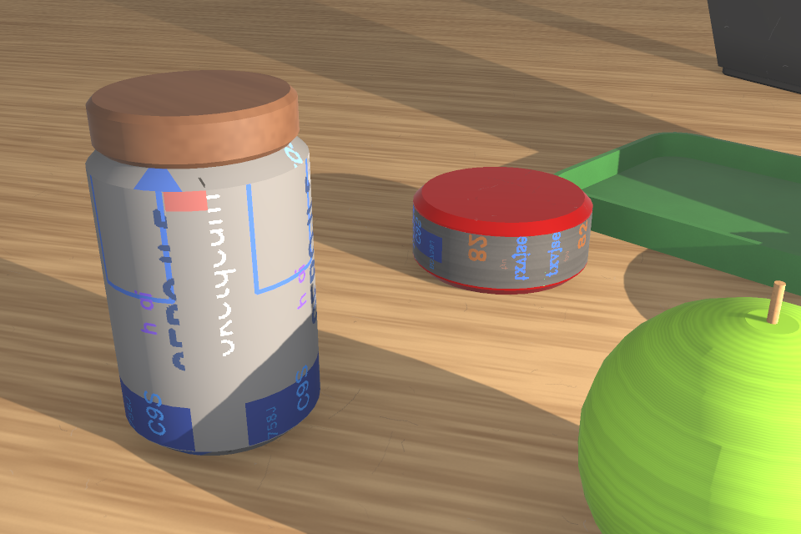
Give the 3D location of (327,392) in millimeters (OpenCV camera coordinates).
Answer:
(-27, 46, 317)

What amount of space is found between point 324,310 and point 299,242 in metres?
0.11

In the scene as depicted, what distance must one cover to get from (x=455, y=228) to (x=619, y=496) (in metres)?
0.19

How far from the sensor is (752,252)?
15.65 inches

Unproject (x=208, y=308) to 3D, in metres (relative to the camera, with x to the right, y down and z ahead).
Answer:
(-0.057, 0.012, 0.254)

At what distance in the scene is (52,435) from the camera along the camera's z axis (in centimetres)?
29.3

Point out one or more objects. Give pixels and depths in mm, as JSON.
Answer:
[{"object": "jar", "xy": [207, 255], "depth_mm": 247}]

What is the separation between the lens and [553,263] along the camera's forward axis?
15.10 inches

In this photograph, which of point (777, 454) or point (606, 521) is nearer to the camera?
point (777, 454)

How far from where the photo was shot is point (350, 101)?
2.327ft

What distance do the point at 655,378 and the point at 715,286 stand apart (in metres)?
0.21

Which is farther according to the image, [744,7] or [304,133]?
[744,7]

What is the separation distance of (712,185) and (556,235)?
0.18 meters

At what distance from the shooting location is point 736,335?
0.20 m

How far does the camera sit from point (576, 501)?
10.33 inches

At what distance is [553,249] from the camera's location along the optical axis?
380 mm

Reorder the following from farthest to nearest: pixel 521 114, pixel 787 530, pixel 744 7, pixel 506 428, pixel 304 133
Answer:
pixel 744 7
pixel 521 114
pixel 304 133
pixel 506 428
pixel 787 530

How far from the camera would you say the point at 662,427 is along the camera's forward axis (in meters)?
0.19
